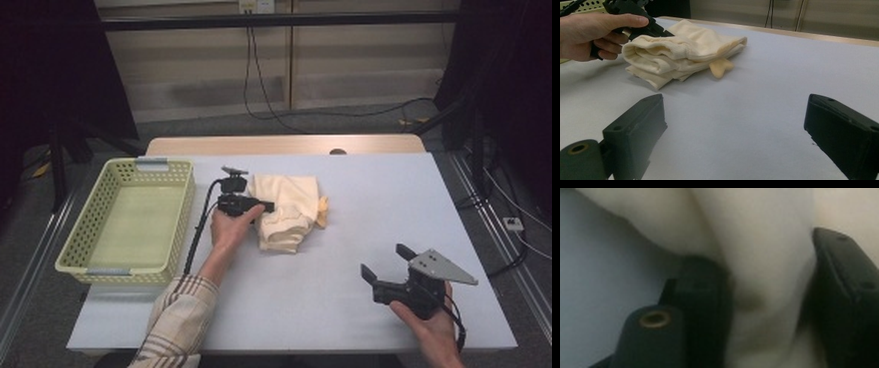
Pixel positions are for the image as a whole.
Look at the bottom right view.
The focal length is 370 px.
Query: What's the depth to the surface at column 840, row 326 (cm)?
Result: Around 7.7 cm
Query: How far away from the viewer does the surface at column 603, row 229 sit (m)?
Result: Around 0.084 m
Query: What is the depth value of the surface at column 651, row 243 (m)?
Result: Around 0.088 m
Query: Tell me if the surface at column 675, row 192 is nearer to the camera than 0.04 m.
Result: No
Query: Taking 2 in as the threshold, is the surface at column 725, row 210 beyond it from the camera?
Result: Yes
